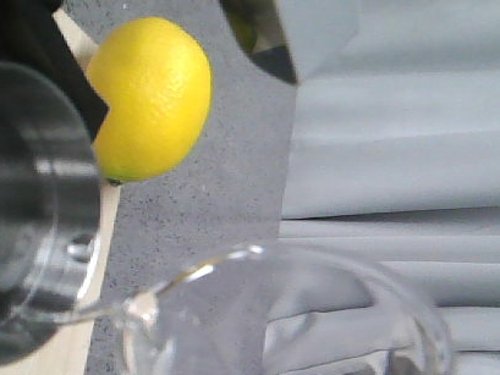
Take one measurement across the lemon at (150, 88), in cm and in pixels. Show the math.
Physical size ≈ 7.6 cm
Opposite edges: (142, 19), (161, 174)
Apparent size = √((161 − 142)² + (174 − 19)²) = 156 px
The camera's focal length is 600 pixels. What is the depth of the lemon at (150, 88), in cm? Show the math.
Distance from the camera = focal length × physical size / apparent size = 600 × 7.6 / 156 = 29.2 cm
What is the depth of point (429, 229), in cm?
65.2
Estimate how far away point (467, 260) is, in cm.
59.6
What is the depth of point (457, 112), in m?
0.694
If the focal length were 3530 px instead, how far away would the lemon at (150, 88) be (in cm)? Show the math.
Distance from the camera = focal length × physical size / apparent size = 3530 × 7.6 / 156 = 172.0 cm
